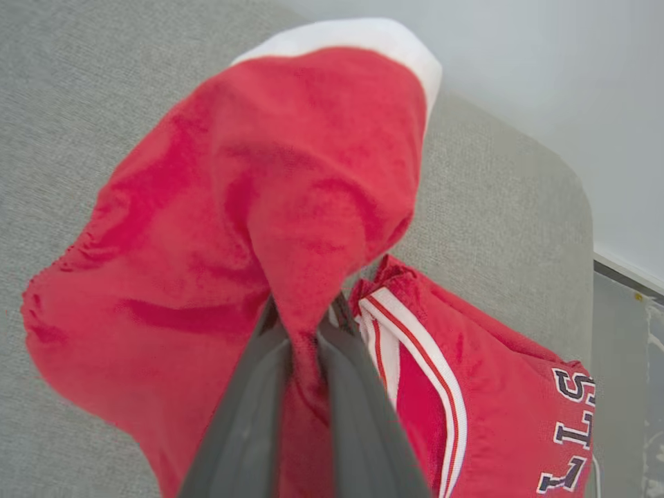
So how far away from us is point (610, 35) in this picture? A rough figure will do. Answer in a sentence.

It's 0.37 m away.

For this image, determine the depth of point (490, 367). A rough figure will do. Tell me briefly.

0.21 m from the camera.

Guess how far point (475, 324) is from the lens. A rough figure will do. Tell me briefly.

0.22 m or so.

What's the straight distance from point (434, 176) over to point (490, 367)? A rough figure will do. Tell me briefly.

~0.15 m

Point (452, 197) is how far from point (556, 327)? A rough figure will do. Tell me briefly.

About 0.14 m apart.

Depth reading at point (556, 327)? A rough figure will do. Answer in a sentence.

Its depth is about 0.29 m.

